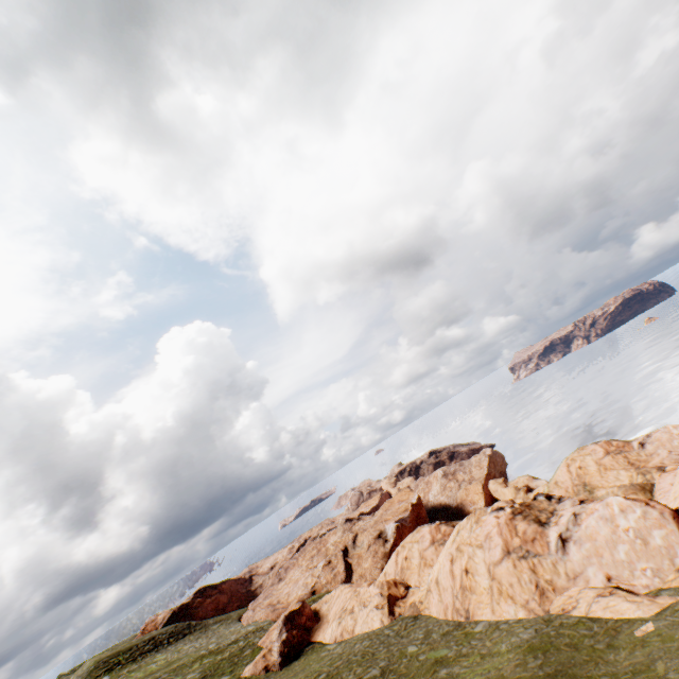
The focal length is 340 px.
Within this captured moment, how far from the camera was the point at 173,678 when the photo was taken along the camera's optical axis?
3650cm

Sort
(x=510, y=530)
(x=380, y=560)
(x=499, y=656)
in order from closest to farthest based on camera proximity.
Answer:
1. (x=499, y=656)
2. (x=510, y=530)
3. (x=380, y=560)

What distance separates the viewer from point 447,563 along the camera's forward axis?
1081 inches

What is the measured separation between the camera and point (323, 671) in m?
23.2

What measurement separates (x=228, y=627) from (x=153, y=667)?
1165 cm

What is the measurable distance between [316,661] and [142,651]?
4563cm

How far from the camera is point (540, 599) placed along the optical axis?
70.4 ft

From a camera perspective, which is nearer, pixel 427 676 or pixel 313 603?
pixel 427 676

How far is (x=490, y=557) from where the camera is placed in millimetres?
24922

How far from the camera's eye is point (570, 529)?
22.8 meters

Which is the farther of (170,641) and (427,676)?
(170,641)

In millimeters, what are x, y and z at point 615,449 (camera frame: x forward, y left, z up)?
(43125, -35106, -13948)

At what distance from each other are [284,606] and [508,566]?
140ft

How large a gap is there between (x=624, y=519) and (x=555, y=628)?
26.5 ft

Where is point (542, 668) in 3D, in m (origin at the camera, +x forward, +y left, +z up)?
(14.67, -8.78, -14.24)

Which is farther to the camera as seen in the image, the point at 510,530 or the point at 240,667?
the point at 240,667

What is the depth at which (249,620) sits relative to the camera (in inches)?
2103

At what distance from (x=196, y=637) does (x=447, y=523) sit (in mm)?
45354

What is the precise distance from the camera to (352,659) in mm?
23688

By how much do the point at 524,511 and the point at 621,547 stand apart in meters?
6.12

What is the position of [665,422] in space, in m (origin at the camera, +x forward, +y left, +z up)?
(61.69, -59.28, -15.13)

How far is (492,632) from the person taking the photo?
817 inches

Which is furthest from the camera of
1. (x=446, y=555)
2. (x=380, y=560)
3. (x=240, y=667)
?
(x=380, y=560)
